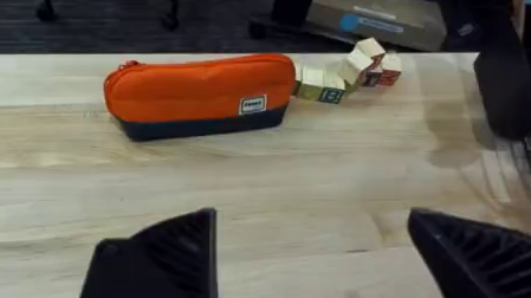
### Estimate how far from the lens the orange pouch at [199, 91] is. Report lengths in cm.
49.4 cm

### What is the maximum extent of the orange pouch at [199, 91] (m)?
0.231 m

